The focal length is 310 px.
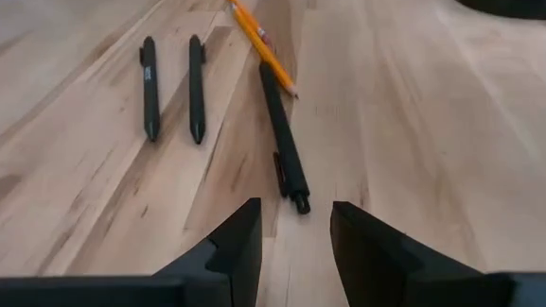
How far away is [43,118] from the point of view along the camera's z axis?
206 mm

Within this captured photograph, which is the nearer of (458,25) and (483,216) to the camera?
(483,216)

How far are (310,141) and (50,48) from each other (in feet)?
0.879

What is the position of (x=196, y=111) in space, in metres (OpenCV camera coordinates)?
(-0.049, -0.026, 0.195)

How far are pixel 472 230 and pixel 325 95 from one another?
119 millimetres

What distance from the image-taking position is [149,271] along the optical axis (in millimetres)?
127

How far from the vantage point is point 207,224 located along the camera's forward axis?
0.143 meters

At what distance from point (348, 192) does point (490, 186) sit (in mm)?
71

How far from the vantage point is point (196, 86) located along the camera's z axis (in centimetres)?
21.7

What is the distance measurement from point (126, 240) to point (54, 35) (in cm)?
27.7

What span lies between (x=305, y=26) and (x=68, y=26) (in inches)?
9.72

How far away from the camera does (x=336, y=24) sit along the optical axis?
30.0cm

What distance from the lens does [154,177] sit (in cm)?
16.5

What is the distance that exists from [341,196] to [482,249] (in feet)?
0.205

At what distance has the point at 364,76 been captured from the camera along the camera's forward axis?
231mm

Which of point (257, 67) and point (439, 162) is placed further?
point (257, 67)

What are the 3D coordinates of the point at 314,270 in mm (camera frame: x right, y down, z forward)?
(17, 48, 126)

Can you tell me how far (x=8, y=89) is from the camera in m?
0.235

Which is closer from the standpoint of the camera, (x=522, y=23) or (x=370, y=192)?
(x=370, y=192)

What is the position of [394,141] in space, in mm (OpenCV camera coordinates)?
(70, -7, 179)

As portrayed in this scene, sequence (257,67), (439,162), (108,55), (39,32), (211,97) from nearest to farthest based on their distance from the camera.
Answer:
(439,162) < (211,97) < (257,67) < (108,55) < (39,32)

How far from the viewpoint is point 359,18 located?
1.017 ft

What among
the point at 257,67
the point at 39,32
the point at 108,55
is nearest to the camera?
the point at 257,67
